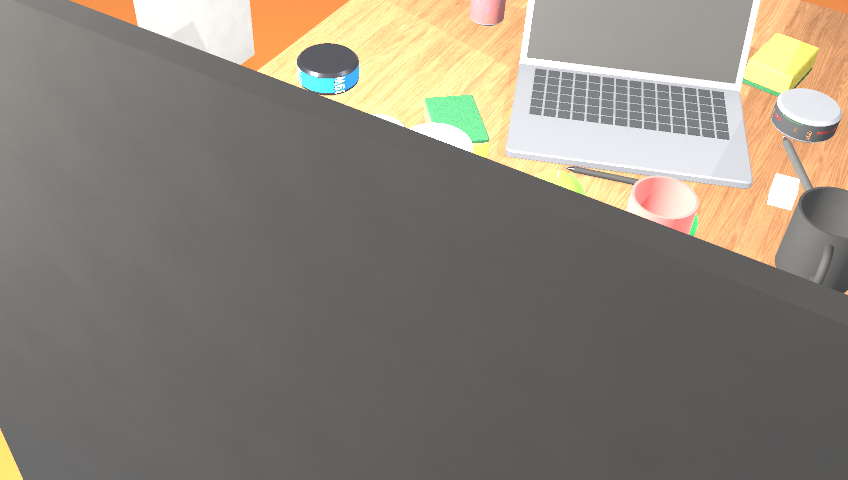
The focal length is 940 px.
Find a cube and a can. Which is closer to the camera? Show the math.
Cube: at (783, 191), depth: about 113.4 cm
Can: at (328, 69), depth: about 126.5 cm
Depths: 113.4 < 126.5
Closer: cube
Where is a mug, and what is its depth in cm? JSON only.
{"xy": [815, 244], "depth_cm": 100.4}
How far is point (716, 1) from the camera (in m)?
1.278
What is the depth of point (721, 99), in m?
1.293
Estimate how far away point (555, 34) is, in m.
1.320
